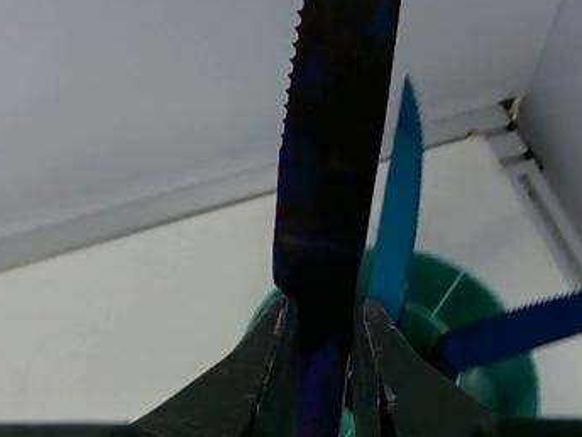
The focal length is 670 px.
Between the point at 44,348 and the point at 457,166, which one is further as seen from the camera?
the point at 457,166

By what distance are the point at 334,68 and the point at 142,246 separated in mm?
363

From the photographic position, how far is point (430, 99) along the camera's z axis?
0.506 meters

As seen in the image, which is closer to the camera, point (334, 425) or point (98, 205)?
point (334, 425)

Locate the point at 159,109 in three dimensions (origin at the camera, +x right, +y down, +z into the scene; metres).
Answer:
(-0.083, -0.069, 0.427)

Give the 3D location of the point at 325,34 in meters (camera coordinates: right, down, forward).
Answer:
(0.006, -0.033, 0.121)

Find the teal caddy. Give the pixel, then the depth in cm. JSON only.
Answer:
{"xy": [440, 293], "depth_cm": 34.4}

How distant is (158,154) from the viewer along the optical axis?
0.464 m

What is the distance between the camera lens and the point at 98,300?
447mm

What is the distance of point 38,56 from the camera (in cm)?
36.6

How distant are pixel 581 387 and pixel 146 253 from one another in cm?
29.8

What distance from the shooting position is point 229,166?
1.636ft

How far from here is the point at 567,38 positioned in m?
0.463

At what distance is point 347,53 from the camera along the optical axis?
0.122 meters

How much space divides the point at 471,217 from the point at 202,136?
197 mm

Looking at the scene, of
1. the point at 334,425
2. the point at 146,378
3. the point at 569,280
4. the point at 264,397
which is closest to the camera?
the point at 264,397

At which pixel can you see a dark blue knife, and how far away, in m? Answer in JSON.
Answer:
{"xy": [337, 73], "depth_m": 0.123}

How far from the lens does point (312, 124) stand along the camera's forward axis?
0.128 meters
